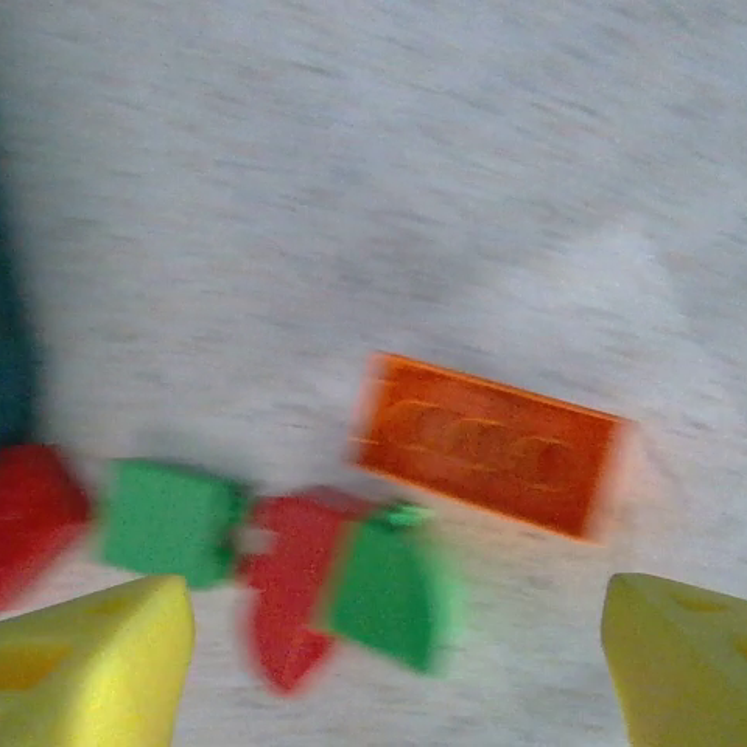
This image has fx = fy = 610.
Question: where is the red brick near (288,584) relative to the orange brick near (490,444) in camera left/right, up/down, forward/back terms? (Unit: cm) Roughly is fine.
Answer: 5 centimetres to the left, then 3 centimetres down, then 0 centimetres back

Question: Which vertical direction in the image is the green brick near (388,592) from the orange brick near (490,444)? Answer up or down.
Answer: down

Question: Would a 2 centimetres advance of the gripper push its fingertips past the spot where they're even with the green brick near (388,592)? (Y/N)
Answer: N

